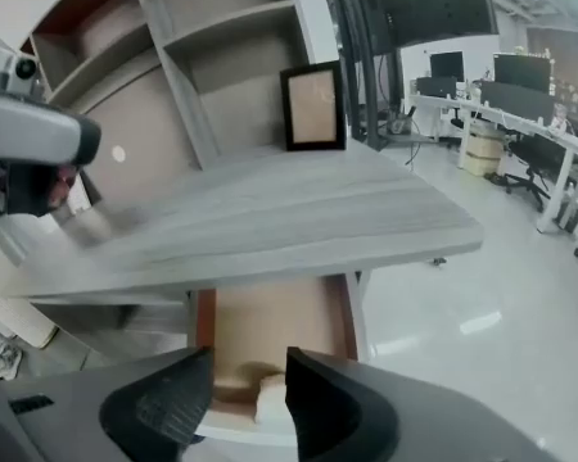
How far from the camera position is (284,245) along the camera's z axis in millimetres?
144

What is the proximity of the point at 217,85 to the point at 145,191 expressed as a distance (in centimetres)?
31.1

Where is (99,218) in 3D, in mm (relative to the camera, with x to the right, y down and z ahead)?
(-424, -41, 317)

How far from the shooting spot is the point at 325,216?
0.169 metres

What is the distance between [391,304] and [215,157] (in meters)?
0.906

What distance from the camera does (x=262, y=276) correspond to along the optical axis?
4.97 inches

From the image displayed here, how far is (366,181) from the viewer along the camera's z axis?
21.5 centimetres

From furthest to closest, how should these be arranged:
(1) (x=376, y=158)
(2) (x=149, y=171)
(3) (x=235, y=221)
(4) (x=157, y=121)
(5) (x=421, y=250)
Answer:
(2) (x=149, y=171), (4) (x=157, y=121), (1) (x=376, y=158), (3) (x=235, y=221), (5) (x=421, y=250)

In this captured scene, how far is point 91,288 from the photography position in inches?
5.11

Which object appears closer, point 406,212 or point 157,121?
point 406,212

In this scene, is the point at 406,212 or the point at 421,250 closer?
the point at 421,250

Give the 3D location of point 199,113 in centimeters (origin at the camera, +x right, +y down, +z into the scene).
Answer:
(-19.6, -28.0, 39.1)

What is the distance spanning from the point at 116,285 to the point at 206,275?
0.099 m

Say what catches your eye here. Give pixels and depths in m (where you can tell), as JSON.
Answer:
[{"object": "grey wooden desktop", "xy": [267, 218], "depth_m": 0.179}, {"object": "desk drawer", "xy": [274, 321]}]

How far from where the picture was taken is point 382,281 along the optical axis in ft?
3.008

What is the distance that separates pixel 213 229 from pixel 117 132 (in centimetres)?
55.7

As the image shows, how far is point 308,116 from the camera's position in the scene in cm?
33.0

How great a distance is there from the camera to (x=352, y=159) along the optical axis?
0.284 metres
